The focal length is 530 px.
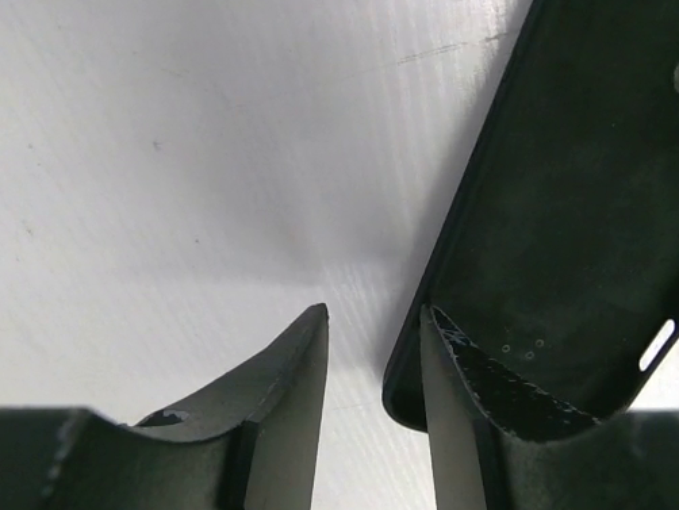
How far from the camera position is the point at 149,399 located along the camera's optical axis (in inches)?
7.72

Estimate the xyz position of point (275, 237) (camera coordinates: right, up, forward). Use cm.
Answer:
(-1.8, 0.5, 15.7)

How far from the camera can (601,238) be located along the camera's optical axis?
144mm

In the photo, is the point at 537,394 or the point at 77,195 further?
the point at 77,195

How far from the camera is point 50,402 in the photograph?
0.20m

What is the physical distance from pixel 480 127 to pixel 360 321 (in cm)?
7.0

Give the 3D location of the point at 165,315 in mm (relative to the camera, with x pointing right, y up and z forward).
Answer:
(-56, -20, 176)

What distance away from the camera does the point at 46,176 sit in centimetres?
15.6

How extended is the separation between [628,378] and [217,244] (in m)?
0.14

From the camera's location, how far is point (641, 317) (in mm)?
155

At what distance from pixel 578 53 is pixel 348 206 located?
0.229 ft

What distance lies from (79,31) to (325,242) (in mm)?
82

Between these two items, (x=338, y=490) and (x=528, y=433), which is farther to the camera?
(x=338, y=490)

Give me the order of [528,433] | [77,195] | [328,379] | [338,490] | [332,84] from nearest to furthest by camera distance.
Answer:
[528,433]
[332,84]
[77,195]
[328,379]
[338,490]

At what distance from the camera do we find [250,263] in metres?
0.16

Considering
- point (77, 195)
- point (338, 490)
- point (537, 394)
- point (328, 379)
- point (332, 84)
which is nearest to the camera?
point (537, 394)

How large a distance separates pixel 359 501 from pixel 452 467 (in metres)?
0.14

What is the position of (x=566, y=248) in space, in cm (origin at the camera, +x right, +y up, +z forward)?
(6.5, 0.2, 14.7)

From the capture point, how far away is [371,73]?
131mm

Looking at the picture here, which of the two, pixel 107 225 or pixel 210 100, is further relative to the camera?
pixel 107 225

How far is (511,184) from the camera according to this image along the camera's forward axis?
14.0 centimetres

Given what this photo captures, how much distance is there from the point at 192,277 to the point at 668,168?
0.456 ft

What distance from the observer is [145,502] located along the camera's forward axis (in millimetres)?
46
